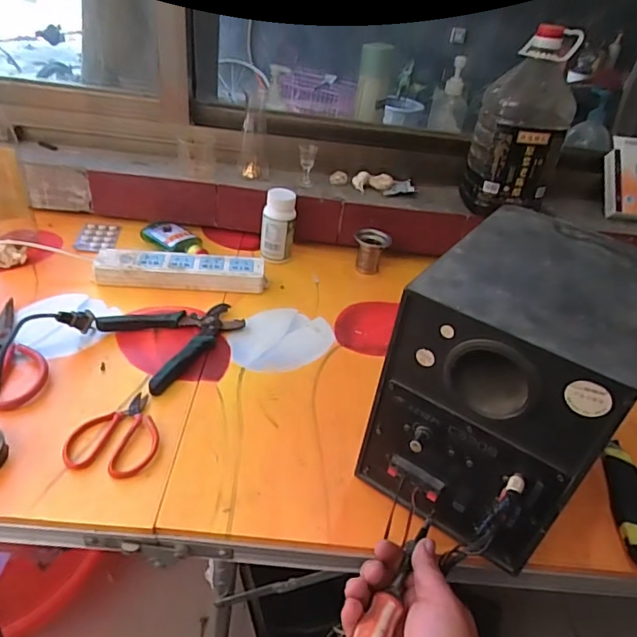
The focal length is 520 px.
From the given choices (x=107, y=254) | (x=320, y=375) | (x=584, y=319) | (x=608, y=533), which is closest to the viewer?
(x=584, y=319)

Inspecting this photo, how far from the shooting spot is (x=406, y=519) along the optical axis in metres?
0.451

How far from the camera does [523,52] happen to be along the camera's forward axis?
2.385 feet

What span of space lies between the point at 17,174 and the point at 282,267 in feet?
1.300

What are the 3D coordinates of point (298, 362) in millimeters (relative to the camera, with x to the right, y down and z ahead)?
(-25, 54, 634)

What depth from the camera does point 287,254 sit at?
0.809 meters

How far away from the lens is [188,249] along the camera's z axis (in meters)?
0.768

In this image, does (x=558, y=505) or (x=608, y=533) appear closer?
(x=558, y=505)

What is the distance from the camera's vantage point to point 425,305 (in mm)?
378

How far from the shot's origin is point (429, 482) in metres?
0.442

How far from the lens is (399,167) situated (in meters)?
0.922

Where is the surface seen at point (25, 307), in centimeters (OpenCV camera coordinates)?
(-36.9, -1.4, 64.8)

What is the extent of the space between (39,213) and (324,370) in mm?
551

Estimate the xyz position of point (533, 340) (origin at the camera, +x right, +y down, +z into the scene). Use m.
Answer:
(0.143, 0.015, 0.343)

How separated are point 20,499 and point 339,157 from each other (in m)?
0.698

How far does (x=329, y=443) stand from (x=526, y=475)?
0.205 meters

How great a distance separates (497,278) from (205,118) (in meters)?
0.628

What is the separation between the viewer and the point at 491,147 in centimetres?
75.1

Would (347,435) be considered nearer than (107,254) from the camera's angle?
Yes

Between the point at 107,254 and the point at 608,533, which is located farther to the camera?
the point at 107,254

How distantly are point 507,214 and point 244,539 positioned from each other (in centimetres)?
39.8

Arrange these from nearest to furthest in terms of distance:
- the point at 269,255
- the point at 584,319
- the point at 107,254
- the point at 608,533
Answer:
the point at 584,319 → the point at 608,533 → the point at 107,254 → the point at 269,255

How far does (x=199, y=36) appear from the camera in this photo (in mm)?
1814
